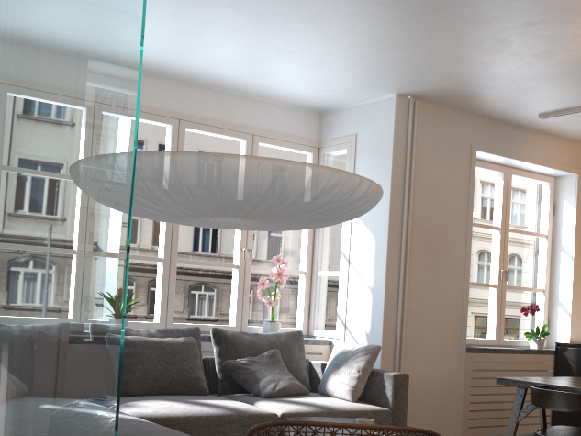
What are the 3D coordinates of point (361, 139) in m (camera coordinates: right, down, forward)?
(0.58, -0.64, 6.76)

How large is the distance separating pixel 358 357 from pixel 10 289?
11.3 feet

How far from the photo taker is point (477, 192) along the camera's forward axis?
171ft

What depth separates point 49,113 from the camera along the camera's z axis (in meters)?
2.55

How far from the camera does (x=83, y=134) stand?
2.30 meters

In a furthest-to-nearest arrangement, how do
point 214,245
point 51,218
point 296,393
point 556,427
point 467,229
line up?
point 214,245 → point 467,229 → point 296,393 → point 556,427 → point 51,218

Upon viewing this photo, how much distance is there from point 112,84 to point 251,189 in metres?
1.18

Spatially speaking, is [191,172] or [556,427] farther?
[556,427]

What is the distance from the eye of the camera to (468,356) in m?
6.81

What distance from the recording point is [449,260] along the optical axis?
674 cm

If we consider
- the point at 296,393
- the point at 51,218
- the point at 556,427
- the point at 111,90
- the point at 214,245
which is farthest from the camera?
the point at 214,245

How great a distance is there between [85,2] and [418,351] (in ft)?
15.5

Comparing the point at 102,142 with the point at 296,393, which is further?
the point at 296,393

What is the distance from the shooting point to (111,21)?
2.20 m

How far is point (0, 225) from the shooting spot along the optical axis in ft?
9.41

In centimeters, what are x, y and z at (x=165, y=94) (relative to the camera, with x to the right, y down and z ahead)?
(-96, -95, 635)

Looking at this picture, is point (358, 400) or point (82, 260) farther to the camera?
point (358, 400)

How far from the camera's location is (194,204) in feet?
11.2

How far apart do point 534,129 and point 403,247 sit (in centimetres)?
194

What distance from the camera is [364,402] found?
5668 millimetres

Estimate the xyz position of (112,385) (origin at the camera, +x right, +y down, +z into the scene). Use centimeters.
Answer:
(-44, 41, 197)

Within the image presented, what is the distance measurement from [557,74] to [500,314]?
2.53 m

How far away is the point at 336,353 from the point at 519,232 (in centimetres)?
268
